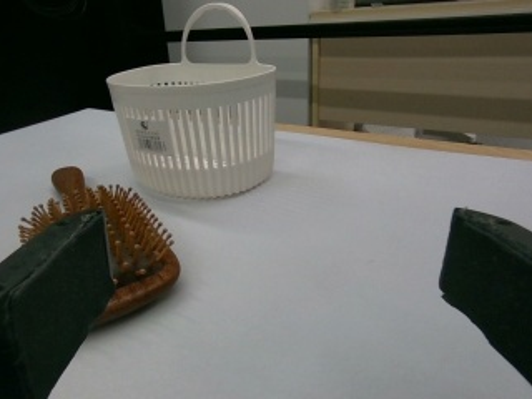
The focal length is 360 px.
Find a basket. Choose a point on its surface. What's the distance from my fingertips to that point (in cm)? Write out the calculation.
Where the fingertips would meet: pixel (272, 220), depth ≈ 11.2 cm
Basket: pixel (193, 108), depth ≈ 27.7 cm
Ahead = object depth - fingertip depth = 27.7 - 11.2 = 16.5 cm
Right of the fingertips ≈ -4.7 cm
Down from the fingertips ≈ -7.6 cm
Total distance = √(ahead² + right² + down²) = √(16.5² + (-4.7)² + (-7.6)²) = 18.8 cm
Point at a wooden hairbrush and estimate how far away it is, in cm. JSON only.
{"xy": [147, 266], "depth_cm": 21.0}
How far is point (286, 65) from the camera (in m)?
1.50
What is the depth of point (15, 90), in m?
1.35
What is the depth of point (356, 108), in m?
1.46
